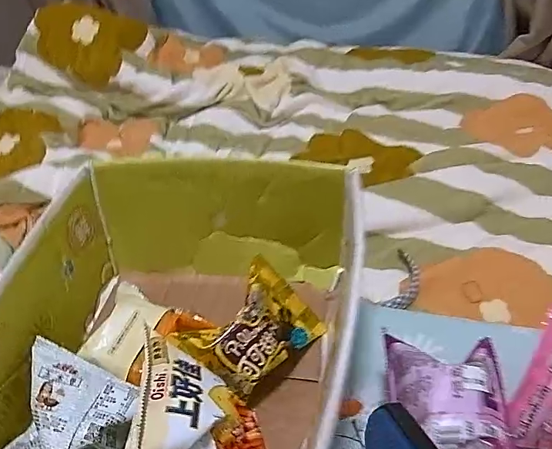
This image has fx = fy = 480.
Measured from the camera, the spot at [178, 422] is 9.2 inches away.
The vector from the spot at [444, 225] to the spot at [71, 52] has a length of 37.4 inches.
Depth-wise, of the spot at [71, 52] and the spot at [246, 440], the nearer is the spot at [246, 440].
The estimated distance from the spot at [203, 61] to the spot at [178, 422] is 41.8 inches.
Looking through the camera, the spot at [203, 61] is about 45.3 inches away.
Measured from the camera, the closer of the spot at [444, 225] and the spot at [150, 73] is the spot at [444, 225].
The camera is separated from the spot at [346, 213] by 14.8 inches.
